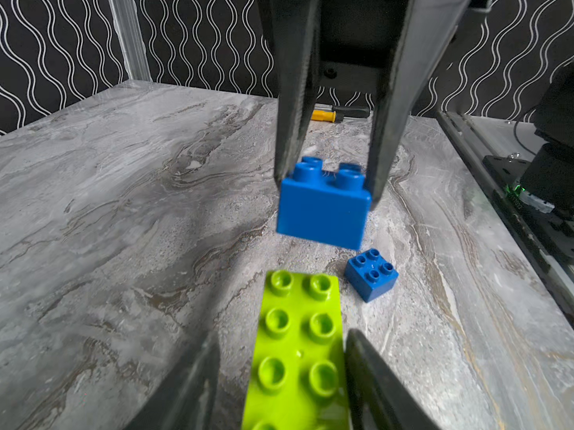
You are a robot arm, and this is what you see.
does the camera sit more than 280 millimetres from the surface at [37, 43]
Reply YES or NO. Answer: YES
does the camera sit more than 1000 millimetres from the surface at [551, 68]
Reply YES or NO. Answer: NO
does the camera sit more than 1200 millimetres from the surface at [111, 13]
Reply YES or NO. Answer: NO
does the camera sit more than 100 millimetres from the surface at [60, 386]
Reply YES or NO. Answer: YES
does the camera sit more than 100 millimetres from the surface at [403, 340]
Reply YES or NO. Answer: YES
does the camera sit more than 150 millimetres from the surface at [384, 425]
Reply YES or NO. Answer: NO
